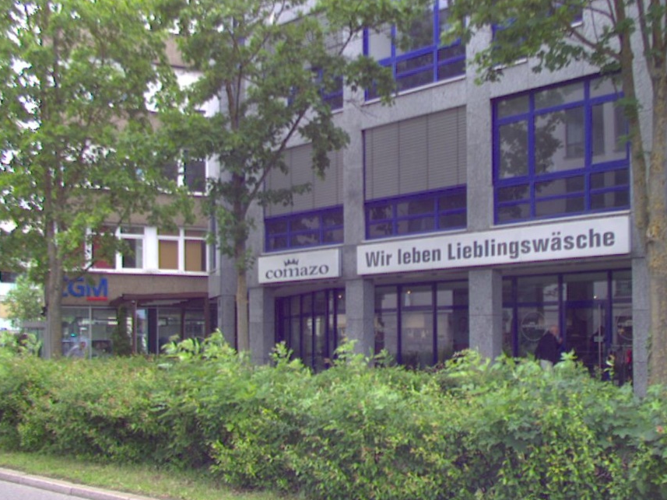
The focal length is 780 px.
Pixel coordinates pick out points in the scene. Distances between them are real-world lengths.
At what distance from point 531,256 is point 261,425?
33.0ft

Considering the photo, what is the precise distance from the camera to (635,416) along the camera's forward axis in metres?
5.30

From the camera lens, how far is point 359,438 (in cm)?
630

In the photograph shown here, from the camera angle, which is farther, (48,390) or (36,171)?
(36,171)

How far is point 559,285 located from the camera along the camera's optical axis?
2014cm

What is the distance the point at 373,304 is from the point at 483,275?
3.55 metres

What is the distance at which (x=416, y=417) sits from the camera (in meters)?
6.20

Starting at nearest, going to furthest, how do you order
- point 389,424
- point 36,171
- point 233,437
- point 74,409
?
point 389,424, point 233,437, point 74,409, point 36,171

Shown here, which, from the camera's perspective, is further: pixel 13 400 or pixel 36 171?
pixel 36 171

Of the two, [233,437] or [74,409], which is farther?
[74,409]

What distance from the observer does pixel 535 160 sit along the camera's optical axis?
16.7 meters

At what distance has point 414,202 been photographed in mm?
18864

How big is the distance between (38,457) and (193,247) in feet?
78.0

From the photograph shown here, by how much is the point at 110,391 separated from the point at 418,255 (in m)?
9.99

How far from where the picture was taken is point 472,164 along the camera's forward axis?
17.5 meters

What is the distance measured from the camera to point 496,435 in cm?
547

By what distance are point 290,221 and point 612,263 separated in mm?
8587

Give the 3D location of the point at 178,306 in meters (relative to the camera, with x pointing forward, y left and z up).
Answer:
(32.53, 6.44, -2.32)

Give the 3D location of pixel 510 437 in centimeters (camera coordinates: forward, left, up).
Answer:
(537, -125, -129)

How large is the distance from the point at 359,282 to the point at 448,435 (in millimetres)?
13909

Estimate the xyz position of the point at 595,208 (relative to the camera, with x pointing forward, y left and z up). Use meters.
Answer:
(15.69, -5.32, 0.80)

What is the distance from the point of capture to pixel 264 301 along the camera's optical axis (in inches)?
868

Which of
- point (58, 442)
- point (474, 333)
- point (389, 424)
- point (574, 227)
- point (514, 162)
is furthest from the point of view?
point (514, 162)
